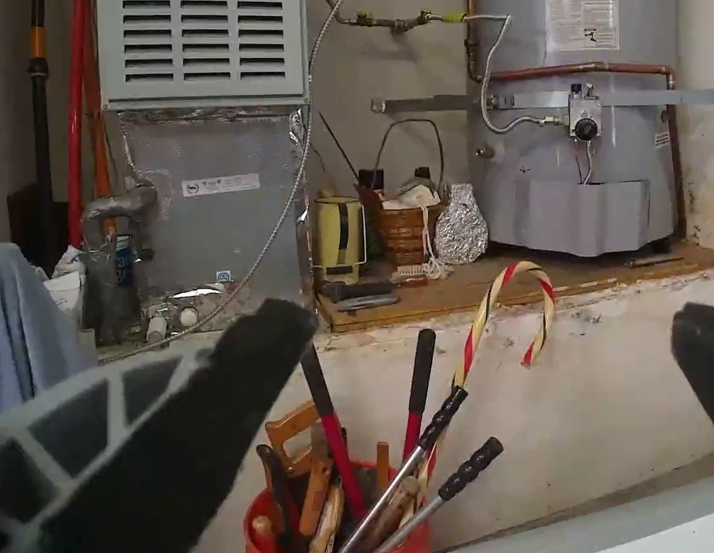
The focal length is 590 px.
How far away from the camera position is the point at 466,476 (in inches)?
34.72

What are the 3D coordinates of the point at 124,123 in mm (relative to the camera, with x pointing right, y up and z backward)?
(-468, 294, -1190)

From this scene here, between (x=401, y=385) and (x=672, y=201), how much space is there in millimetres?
932

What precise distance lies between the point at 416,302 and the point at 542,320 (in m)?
0.293

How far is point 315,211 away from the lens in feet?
4.662

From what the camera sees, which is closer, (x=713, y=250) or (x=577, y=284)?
(x=577, y=284)

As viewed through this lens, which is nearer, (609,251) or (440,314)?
(440,314)

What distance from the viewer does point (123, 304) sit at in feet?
4.110

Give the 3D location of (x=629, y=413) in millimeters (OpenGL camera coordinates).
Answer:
(694, -377, -1456)

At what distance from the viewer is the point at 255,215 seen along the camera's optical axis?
4.217ft

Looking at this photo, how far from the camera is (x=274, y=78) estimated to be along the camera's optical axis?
41.60 inches

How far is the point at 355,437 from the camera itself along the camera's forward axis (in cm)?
125.6

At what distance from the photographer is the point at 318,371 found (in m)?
1.017

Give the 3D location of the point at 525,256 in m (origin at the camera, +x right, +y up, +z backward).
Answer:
(0.452, 0.042, -1.565)

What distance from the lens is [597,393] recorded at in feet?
4.625

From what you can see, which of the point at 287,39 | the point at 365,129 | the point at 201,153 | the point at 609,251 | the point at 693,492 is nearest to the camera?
the point at 693,492

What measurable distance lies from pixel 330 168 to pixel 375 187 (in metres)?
0.301

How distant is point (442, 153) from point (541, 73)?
1.592 ft

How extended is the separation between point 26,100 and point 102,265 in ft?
1.699

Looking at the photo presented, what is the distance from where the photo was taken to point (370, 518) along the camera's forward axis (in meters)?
1.020

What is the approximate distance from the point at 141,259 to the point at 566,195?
96.1 cm

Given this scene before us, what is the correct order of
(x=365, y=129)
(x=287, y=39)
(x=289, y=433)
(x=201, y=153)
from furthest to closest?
(x=365, y=129), (x=201, y=153), (x=289, y=433), (x=287, y=39)

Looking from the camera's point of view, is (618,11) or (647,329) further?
(647,329)
